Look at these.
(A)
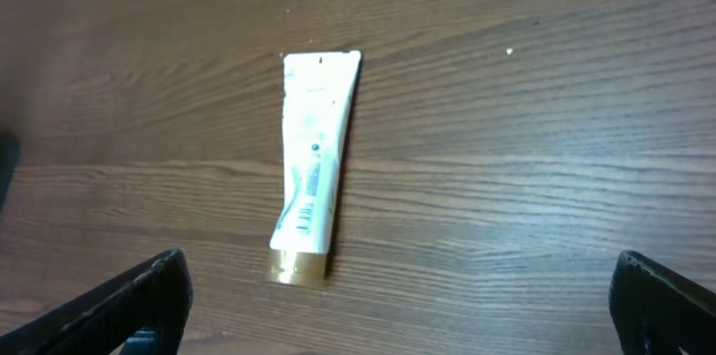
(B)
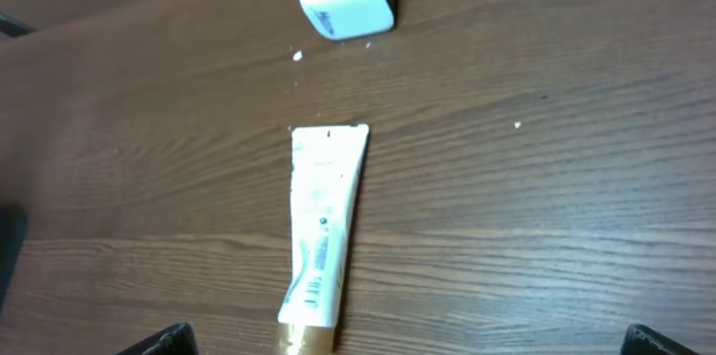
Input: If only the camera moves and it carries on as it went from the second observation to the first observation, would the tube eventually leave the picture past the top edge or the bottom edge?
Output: the top edge
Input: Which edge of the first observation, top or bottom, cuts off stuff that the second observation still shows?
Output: top
